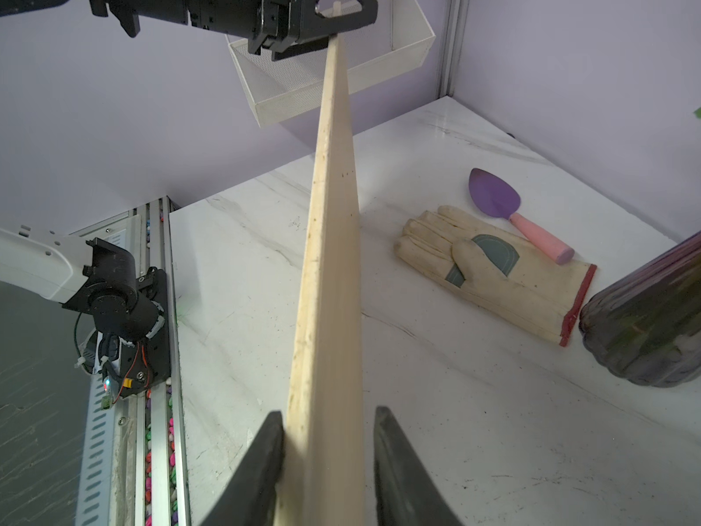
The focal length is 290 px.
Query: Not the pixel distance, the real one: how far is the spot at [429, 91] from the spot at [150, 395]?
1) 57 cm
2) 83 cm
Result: 2
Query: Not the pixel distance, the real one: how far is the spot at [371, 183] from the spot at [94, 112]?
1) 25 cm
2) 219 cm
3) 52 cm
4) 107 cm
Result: 3
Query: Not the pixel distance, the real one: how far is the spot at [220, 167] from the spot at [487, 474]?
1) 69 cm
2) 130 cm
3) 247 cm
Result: 1
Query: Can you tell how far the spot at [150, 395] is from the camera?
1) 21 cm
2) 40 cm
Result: 2
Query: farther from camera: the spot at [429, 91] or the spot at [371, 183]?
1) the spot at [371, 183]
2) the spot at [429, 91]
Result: 2
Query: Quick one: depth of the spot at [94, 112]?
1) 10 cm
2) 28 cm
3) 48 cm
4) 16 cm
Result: 3
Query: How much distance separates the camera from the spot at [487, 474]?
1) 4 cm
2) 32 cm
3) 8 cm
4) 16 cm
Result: 2
